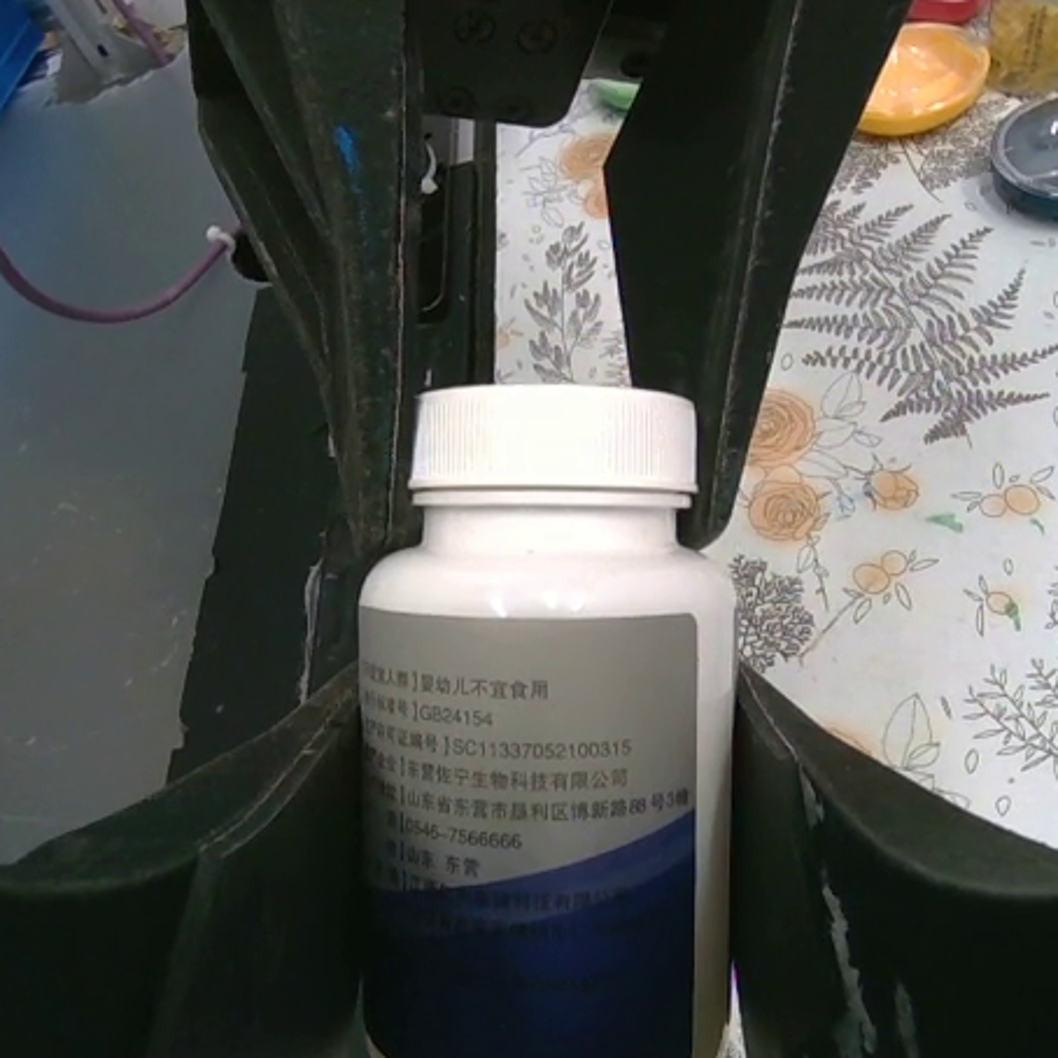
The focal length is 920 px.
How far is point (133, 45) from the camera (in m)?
0.677
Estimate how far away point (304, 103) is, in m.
0.096
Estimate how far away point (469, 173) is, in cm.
50.5
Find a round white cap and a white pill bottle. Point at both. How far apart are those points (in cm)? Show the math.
Round white cap: at (532, 434), depth: about 10.5 cm
White pill bottle: at (548, 656), depth: about 10.1 cm
Difference across the image: about 2.5 cm
Depth difference = 10.5 - 10.1 = 0.4 cm
Total distance = sqrt(difference across the image^2 + depth difference^2) = sqrt(2.5^2 + 0.4^2) = 2.5 cm
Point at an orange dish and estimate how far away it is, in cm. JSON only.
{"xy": [937, 66], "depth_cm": 43.7}
